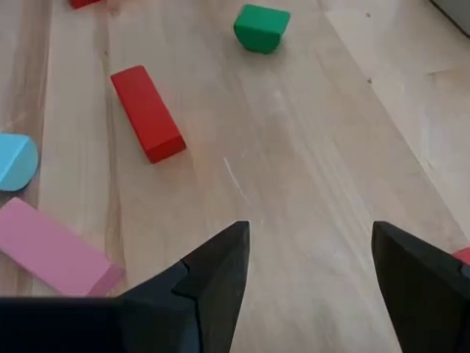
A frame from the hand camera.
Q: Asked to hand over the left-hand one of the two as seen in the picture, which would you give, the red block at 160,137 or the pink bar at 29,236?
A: The pink bar
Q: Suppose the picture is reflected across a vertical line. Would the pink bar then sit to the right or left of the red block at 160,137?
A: Right
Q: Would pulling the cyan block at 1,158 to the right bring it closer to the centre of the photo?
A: Yes
